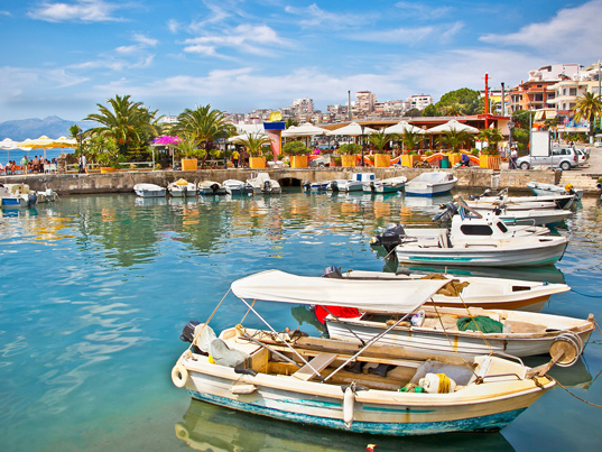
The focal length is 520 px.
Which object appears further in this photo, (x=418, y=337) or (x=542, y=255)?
(x=542, y=255)

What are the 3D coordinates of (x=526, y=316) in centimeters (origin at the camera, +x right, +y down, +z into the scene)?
(436, 175, 1049)

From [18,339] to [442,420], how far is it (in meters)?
9.29

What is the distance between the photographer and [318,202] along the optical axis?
3523 cm

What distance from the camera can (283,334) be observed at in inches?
364

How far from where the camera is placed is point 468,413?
7154 mm

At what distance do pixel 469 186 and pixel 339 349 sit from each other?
111ft

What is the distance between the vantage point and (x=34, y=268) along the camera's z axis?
1777 cm

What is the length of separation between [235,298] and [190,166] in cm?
3240

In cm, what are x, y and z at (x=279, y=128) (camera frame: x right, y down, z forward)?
(-209, -937, 4897)

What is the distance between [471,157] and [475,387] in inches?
1453

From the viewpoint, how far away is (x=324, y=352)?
8740mm

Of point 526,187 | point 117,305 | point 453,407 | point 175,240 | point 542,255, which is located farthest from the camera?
point 526,187

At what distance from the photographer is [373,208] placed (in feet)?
105

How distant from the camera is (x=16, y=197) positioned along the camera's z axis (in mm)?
34550

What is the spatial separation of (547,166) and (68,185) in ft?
125

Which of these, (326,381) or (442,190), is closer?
(326,381)

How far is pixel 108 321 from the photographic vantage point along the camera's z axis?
12.5 meters

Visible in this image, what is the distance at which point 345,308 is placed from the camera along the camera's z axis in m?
10.9

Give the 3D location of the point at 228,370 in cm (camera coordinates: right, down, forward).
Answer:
(-113, 220, 796)

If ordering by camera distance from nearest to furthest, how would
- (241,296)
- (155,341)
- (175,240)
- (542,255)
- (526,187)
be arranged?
(241,296), (155,341), (542,255), (175,240), (526,187)

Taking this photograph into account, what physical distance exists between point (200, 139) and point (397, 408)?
43.6 meters

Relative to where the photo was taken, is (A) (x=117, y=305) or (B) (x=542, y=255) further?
(B) (x=542, y=255)
